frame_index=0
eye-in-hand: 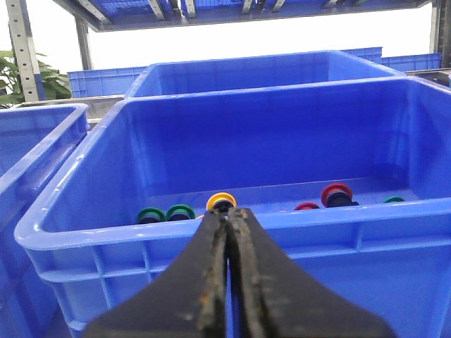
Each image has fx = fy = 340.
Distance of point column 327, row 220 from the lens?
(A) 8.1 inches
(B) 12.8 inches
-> A
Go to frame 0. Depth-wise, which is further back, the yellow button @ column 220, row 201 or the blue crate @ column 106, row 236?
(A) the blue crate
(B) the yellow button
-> B
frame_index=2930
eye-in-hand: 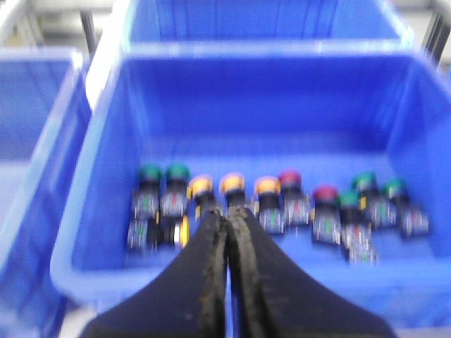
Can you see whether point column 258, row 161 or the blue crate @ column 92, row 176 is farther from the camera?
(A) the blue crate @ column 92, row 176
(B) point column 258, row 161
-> B
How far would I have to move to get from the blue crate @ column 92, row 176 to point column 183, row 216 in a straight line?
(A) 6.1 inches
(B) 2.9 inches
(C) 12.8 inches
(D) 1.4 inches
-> A
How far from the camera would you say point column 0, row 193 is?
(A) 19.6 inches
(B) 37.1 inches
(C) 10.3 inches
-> A
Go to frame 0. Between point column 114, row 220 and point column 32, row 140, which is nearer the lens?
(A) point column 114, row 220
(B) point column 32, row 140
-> A
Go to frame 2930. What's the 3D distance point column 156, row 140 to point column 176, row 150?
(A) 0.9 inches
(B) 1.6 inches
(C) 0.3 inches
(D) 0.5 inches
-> B
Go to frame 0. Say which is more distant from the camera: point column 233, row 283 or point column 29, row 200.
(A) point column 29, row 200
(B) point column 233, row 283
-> A
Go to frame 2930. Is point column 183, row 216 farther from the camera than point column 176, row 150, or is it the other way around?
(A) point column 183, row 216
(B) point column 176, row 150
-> B
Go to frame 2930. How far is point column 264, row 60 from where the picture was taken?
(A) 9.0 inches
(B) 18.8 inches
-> B
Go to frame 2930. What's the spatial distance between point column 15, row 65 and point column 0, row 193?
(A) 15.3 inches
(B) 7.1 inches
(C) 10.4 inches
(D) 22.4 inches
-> B
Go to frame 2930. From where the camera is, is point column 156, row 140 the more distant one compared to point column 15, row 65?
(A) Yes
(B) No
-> A
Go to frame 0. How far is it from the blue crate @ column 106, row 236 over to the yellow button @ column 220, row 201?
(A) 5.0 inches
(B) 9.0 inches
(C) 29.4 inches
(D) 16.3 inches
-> B
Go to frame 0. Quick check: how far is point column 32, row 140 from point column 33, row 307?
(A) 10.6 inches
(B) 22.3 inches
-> A
